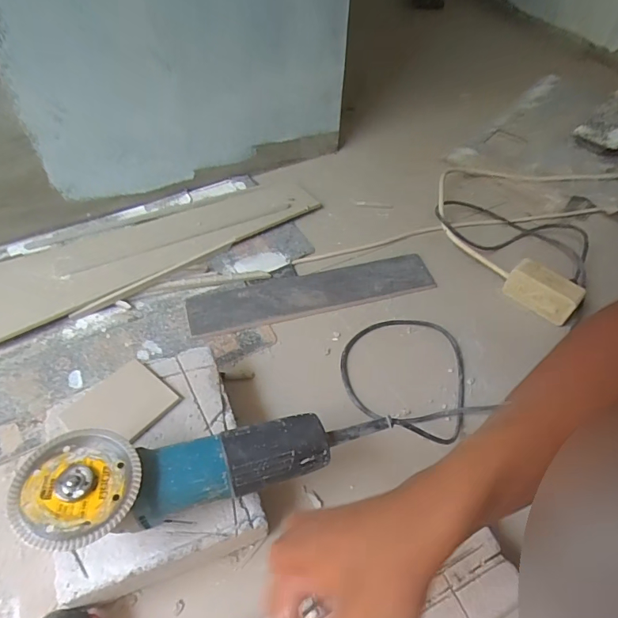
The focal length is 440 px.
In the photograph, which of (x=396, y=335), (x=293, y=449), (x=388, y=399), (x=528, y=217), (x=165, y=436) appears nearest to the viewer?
(x=293, y=449)

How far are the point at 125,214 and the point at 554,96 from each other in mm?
1101

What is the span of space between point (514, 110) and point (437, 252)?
1.900ft

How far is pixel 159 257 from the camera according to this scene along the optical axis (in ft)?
2.312

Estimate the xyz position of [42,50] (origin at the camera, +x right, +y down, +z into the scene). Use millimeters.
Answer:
(-325, -313, 567)

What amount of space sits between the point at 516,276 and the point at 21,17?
72.8cm

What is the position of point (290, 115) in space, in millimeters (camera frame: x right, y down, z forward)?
(-35, -351, 839)

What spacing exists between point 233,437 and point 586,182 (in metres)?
0.899

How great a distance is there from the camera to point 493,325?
0.677m

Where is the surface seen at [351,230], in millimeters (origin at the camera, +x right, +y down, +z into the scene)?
(76, -137, 800)

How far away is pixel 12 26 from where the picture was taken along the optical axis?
0.539 metres

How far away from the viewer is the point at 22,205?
69.7cm

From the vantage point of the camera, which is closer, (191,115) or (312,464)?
(312,464)

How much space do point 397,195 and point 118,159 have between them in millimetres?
493

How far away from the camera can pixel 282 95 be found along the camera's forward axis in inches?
30.59

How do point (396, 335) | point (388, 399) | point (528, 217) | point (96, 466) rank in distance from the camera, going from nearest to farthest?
point (96, 466) < point (388, 399) < point (396, 335) < point (528, 217)

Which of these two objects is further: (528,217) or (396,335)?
(528,217)

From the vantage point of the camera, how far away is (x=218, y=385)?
51.7 centimetres

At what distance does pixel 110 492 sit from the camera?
35.4 cm

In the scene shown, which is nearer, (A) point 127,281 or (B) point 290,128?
(A) point 127,281

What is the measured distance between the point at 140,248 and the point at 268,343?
0.867 feet

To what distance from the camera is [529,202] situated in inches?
34.51

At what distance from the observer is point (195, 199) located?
2.621ft
